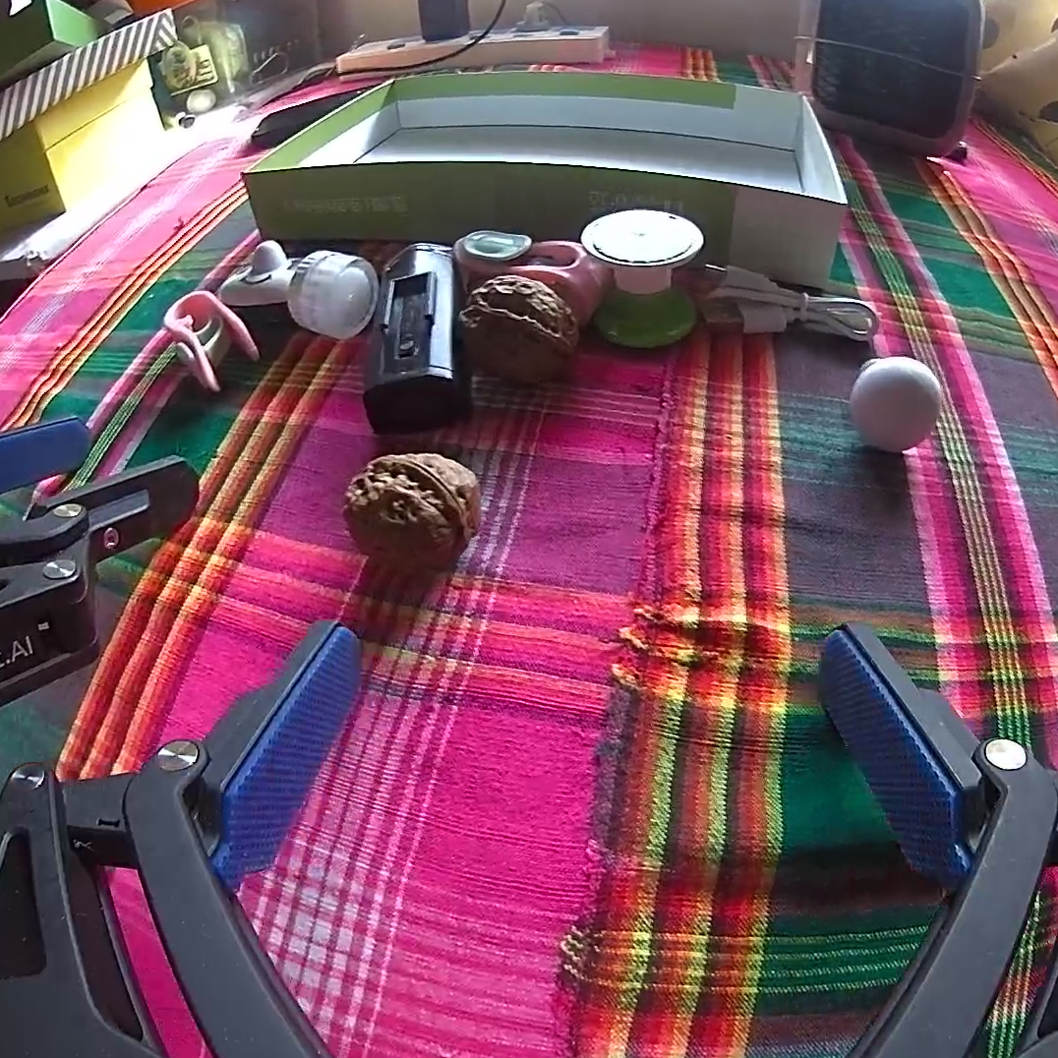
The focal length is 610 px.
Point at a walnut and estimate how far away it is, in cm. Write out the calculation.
Pixel: (520, 327)
Edges: (461, 314), (576, 343)
Size in the image = sqrt((576 - 461)^2 + (343 - 314)^2) = 119 px
Actual size: about 3.2 cm
Distance from the camera = focal length * actual size / size in the image = 610 * 3.2 / 119 = 16.4 cm
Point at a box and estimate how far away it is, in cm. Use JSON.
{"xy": [340, 177], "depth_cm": 20.3}
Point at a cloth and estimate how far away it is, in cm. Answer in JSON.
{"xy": [586, 838], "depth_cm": 9.4}
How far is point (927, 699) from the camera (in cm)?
7.8
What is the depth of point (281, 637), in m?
0.119
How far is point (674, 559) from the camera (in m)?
0.132
